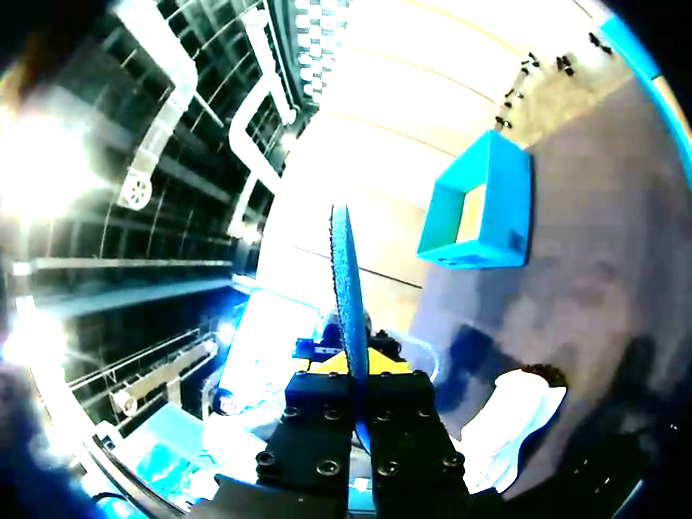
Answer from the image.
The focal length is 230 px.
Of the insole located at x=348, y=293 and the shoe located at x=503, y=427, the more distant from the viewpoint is the shoe.
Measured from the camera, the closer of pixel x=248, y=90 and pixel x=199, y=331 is pixel x=248, y=90.
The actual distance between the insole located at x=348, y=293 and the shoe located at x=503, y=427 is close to 1.2 ft.
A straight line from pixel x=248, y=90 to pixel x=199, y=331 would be 19.4 ft long.
